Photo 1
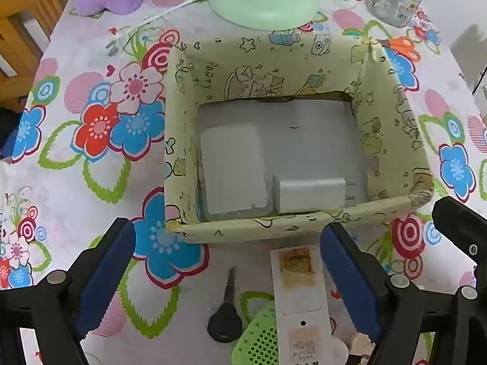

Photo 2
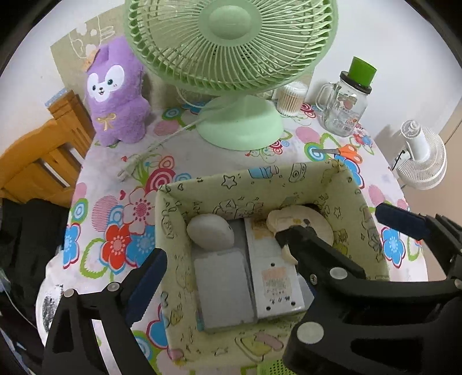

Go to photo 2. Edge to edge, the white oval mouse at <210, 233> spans 0.047 metres.
